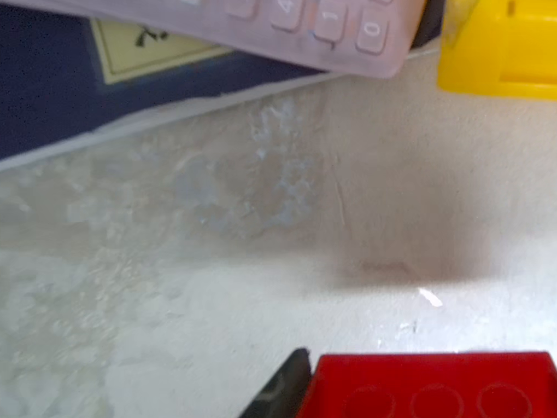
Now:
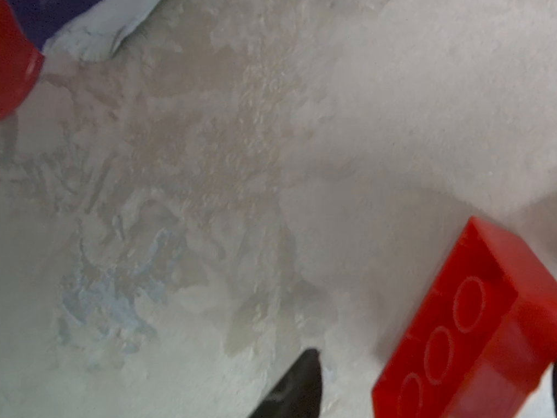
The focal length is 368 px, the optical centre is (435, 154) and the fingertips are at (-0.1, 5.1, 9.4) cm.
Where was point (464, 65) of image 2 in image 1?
[311, 306]
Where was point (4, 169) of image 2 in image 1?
out of view
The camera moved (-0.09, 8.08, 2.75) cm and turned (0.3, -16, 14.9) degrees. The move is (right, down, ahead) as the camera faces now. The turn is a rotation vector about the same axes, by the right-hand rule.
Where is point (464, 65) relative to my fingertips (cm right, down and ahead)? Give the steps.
Same point in image 1: (311, 306)
Lens distortion: small
Corrected for the turn = (311, 306) rotated by (-0.3, 16, -14.9) degrees = (458, 315)
Parallax in y = 315 − 65 = 250 px
Pixels from centre = 315 − 154 = 161 px
Depth = (focal length × move down − pixels from centre × move ahead) / parallax = (368 × 8.08 − 161 × 2.75) / 250 = (2973.44 − 442.75) / 250 = 2530.69 / 250 = 10.1 cm
Right of the camera = (x − centre x) × depth / focal length = (464 − 435) × 10.1 / 368 = 0.8 cm
Down from the camera = (y − centre y) × depth / focal length = (65 − 154) × 10.1 / 368 = -2.4 cm
From the fingertips = (right, down, depth) − fingertips = (0.8, -2.4, 10.1) − (-0.1, 5.1, 9.4) = (0.9, -7.5, 0.7) cm
Between the fingers? no
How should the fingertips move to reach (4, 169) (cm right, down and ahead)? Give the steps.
Same point in image 1: out of view, so can't triangulate
Depth by eye ≈ 14.7 cm
Right of the camera = (x − centre x) × depth / focal length = (4 − 435) × 14.7 / 368 = -17.2 cm
Down from the camera = (y − centre y) × depth / focal length = (169 − 154) × 14.7 / 368 = 0.6 cm
From the fingertips = (right, down, depth) − fingertips = (-17.2, 0.6, 14.7) − (-0.1, 5.1, 9.4) = (-17.1, -4.5, 5.3) cm
Between the fingers? no
